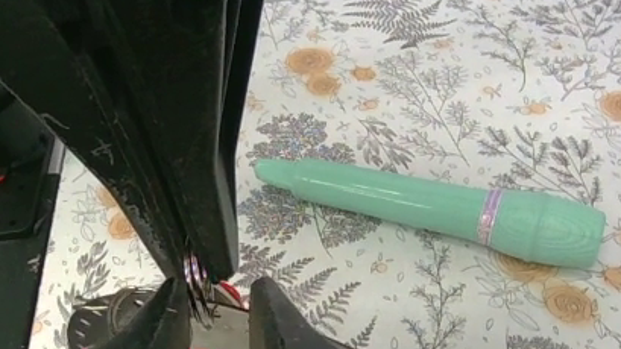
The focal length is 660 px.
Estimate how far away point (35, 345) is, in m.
0.44
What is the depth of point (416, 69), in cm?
58.4
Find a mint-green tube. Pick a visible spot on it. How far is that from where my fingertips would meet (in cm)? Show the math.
Where the fingertips would meet: at (218, 290), depth ≈ 14.9 cm
Mint-green tube: at (535, 225), depth ≈ 40.0 cm
Ahead = object depth − fingertip depth = 40.0 − 14.9 = 25.1 cm
Right of the fingertips ≈ 19.2 cm
Down from the fingertips ≈ -0.8 cm
Straight-line distance = √(ahead² + right² + down²) = √(25.1² + 19.2² + (-0.8)²) = 31.6 cm
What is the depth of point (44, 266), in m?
0.49
